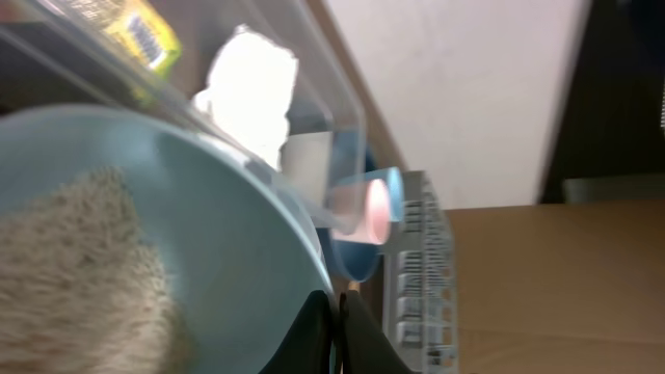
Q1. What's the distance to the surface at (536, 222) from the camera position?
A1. Looks like 113.0 centimeters.

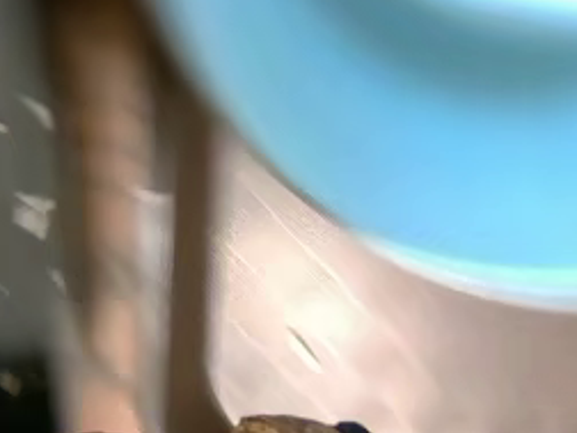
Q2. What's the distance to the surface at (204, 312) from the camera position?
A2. Looks like 16.9 centimeters.

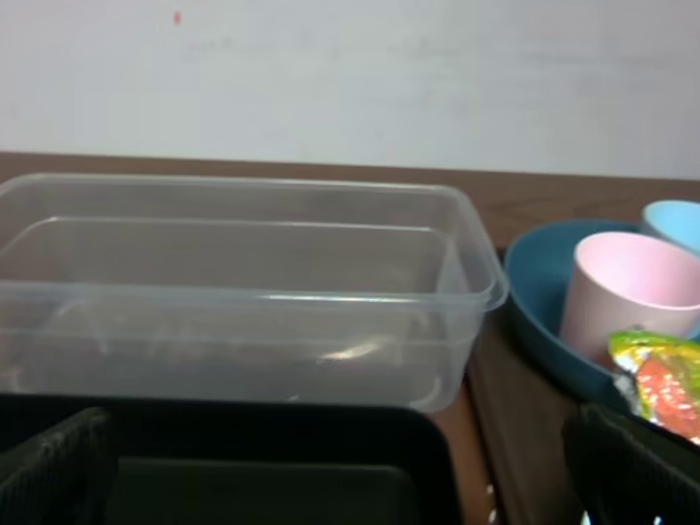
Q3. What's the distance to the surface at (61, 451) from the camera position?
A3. Looks like 7.6 centimeters.

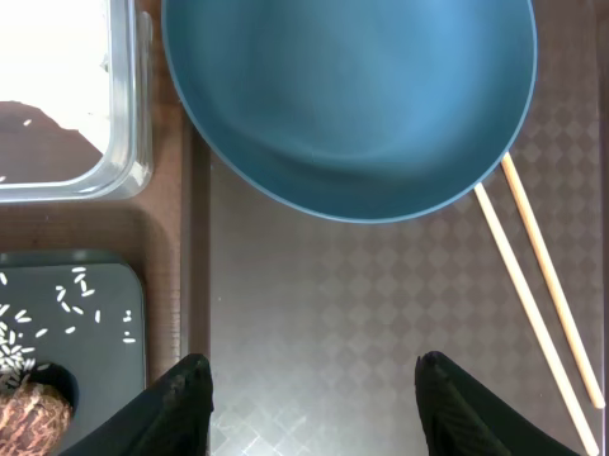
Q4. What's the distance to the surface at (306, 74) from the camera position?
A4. Looks like 25.5 centimeters.

